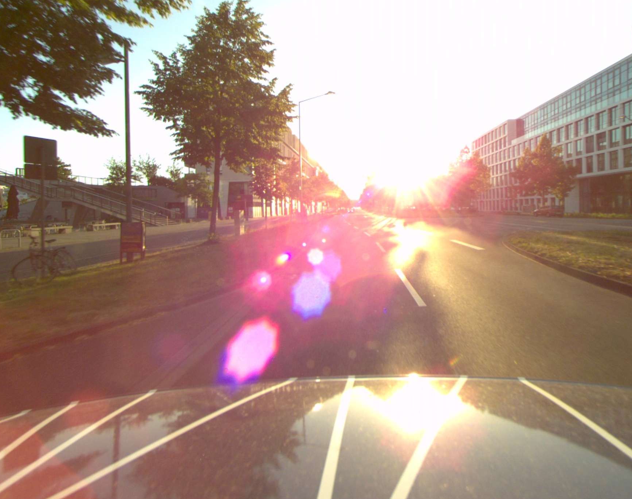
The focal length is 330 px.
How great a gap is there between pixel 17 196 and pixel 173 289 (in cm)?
3157

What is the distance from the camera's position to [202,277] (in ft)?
26.2

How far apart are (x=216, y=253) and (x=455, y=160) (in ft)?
146

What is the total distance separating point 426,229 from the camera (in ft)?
65.6

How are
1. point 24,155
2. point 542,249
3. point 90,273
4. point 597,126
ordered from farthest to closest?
point 597,126 > point 90,273 > point 542,249 > point 24,155

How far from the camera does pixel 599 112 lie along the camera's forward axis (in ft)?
156

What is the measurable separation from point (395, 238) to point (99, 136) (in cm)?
1223

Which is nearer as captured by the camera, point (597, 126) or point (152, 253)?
point (152, 253)

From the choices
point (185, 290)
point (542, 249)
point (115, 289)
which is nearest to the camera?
point (185, 290)

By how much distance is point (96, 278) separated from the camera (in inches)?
350

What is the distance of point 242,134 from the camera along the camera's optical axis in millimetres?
14539

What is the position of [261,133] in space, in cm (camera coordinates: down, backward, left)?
(-467, -1310, 209)

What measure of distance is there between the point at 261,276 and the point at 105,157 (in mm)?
75472

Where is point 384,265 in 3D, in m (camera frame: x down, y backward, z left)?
(0.43, -9.29, -1.98)

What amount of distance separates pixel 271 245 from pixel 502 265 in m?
8.57

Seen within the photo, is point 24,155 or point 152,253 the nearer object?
point 24,155

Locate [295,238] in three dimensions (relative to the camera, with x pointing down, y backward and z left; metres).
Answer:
(-0.56, -15.83, 0.84)

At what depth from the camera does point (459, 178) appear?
48.2 m

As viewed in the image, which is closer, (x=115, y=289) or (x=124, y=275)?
(x=115, y=289)

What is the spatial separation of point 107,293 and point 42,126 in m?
3.35

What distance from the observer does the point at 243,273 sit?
8.27 meters

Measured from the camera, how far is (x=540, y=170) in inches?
1674

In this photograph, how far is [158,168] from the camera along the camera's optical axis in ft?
233
